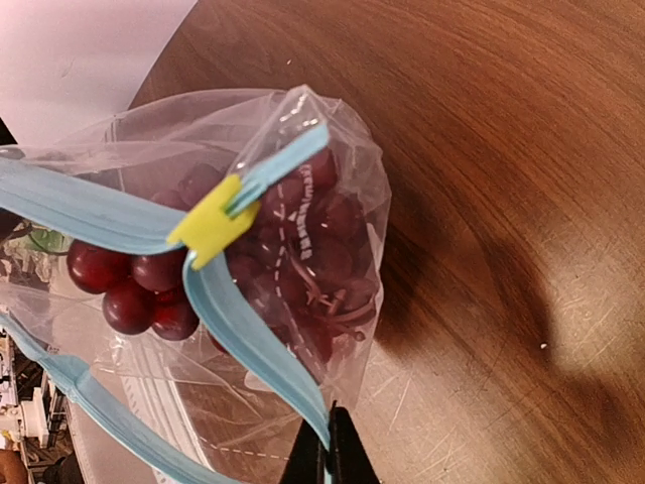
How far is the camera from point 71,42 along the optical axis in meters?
0.411

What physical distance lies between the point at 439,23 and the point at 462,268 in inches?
6.42

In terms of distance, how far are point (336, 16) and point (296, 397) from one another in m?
0.287

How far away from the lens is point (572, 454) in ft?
0.364

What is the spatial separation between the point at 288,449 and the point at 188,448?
13.5 cm

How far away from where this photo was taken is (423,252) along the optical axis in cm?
17.8

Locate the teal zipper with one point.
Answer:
(71,207)

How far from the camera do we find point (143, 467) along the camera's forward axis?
1.042ft

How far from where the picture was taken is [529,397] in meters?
0.131

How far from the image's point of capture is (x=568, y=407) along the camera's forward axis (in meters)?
0.119

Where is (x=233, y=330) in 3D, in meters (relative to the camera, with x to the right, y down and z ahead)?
(-0.022, 0.021, 0.076)

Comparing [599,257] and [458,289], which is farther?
[458,289]

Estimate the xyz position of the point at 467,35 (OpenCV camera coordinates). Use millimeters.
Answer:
(89, -130, 179)

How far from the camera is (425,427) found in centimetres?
15.8

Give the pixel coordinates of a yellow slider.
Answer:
(212, 227)

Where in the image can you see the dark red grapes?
[131,287]

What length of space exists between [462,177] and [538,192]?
0.042 m

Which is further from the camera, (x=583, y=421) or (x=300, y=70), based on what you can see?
(x=300, y=70)

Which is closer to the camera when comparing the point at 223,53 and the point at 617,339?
the point at 617,339

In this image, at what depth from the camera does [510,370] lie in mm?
140
